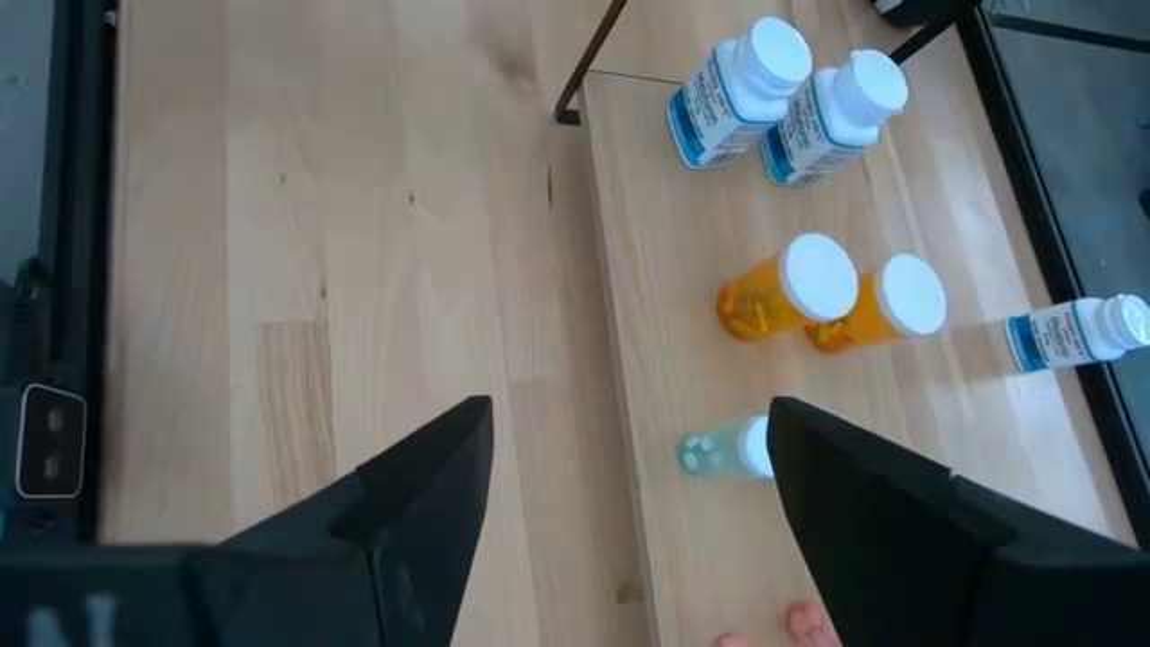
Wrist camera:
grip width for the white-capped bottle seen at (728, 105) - 5 cm.
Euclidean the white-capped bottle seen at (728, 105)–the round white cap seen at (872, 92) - 8 cm.
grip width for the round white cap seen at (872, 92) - 4 cm.
